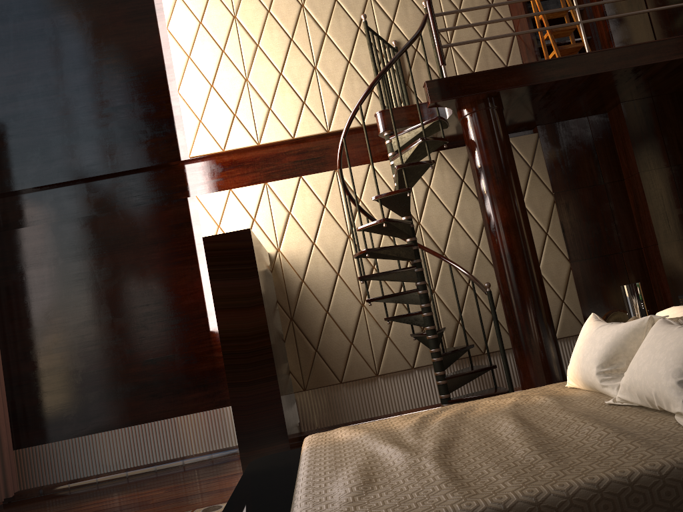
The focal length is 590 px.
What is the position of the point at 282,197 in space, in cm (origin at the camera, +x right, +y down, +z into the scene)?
(-50, -49, 500)

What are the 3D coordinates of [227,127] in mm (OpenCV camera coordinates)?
(-979, -1098, 5060)

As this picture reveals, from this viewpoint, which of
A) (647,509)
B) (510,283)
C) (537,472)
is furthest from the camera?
(510,283)

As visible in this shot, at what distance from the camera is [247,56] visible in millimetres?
5145

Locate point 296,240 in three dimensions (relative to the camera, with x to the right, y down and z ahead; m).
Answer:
(-0.38, -0.13, 4.96)

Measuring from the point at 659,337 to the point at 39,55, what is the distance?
17.3 ft

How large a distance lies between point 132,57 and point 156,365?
267 centimetres

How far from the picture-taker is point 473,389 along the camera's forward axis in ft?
16.0

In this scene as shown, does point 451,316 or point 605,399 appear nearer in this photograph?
point 605,399

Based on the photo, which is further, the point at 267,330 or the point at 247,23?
the point at 247,23

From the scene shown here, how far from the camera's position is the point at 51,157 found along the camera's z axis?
198 inches

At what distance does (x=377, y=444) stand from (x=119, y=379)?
330cm

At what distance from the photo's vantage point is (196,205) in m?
5.01

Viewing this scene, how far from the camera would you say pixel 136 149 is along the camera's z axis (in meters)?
5.05

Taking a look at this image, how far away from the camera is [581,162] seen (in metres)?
5.12

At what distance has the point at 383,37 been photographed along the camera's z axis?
520 centimetres

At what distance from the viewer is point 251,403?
3.60 meters

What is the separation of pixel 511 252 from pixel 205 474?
265 cm

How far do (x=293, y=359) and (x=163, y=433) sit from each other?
119cm

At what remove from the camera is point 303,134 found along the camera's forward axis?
16.6 feet

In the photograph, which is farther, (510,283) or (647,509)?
(510,283)

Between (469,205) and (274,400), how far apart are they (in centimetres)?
246

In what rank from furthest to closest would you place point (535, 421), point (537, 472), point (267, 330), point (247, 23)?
1. point (247, 23)
2. point (267, 330)
3. point (535, 421)
4. point (537, 472)
